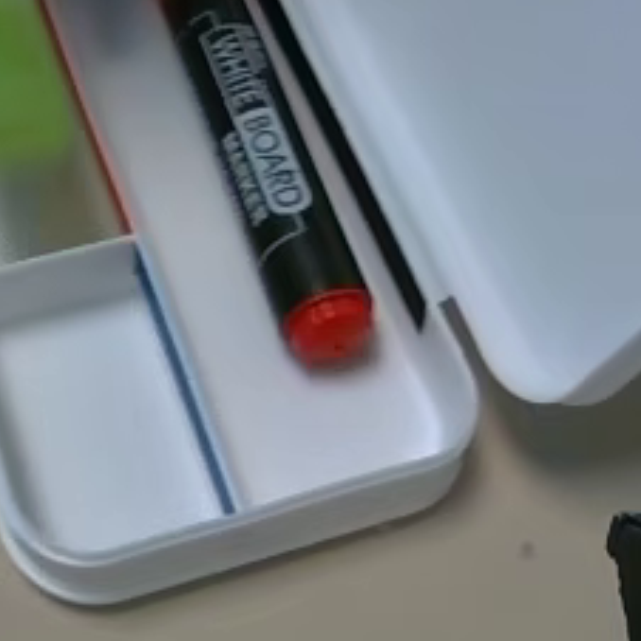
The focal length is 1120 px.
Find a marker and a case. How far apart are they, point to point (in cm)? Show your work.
Marker: pixel (319, 293), depth ≈ 20.5 cm
Case: pixel (597, 52), depth ≈ 18.5 cm
Offset in the image plane ≈ 5.8 cm
Depth offset = 20.5 - 18.5 = 2.0 cm
Distance = sqrt(offset in the image plane^2 + depth offset^2) = sqrt(5.8^2 + 2.0^2) = 6.1 cm
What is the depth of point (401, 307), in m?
0.214
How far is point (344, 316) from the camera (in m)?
0.205
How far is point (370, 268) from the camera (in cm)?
21.9
